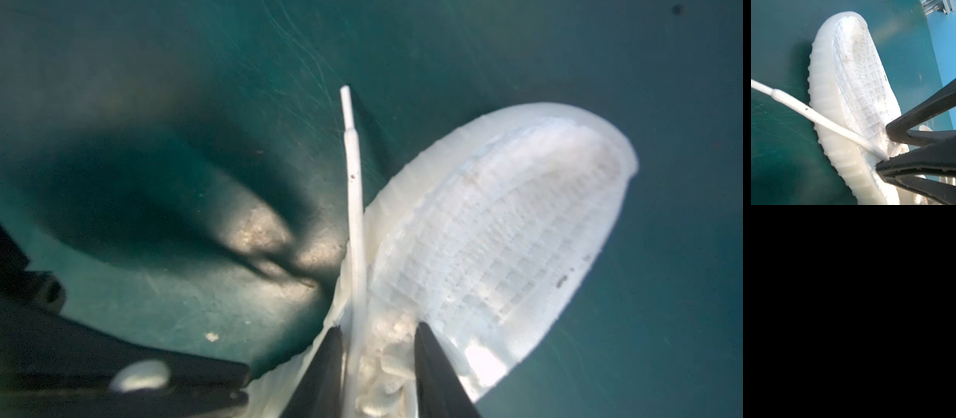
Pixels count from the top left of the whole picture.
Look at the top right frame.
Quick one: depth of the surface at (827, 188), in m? 0.115 m
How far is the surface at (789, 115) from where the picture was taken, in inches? 4.4 in
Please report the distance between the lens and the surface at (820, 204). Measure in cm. 10.8 cm
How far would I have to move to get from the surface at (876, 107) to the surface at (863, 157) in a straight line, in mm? 39 mm
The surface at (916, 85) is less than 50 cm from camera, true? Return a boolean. True
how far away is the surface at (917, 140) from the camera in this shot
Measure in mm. 123 mm
